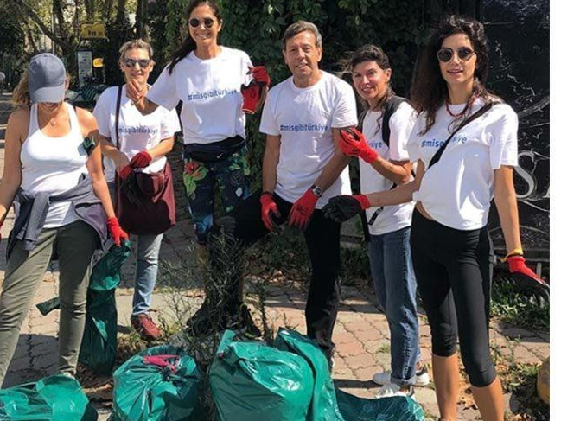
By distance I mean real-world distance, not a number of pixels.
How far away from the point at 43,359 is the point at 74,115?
1321mm

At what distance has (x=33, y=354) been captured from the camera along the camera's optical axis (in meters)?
3.76

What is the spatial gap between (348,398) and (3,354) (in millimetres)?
1456

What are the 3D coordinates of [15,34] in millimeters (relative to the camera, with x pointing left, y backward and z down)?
(1085, -3050, -721)

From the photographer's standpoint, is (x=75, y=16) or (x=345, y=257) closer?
(x=75, y=16)

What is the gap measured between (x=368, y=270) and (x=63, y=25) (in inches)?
81.1

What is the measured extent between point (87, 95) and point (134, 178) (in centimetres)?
44

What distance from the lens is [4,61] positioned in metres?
3.05

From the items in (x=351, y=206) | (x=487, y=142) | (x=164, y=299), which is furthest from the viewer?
(x=164, y=299)

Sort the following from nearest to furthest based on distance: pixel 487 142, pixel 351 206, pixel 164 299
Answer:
pixel 487 142, pixel 351 206, pixel 164 299

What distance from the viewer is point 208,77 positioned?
133 inches

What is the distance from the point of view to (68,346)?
333 centimetres

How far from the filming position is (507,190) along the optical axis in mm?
2620

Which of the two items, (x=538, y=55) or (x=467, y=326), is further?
(x=538, y=55)

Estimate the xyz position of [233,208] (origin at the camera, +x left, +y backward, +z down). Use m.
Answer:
(0.22, -3.47, -0.01)

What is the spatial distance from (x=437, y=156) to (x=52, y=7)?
5.60ft

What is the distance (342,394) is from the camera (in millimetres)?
3240

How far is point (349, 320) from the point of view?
13.1 ft

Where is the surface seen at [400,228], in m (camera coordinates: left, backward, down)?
(-0.51, -3.19, 0.08)

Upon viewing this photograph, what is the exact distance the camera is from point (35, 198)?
3.03 meters

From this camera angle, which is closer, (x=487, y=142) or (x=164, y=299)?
(x=487, y=142)

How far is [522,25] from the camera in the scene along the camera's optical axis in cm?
343

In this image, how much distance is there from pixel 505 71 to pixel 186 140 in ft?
4.95
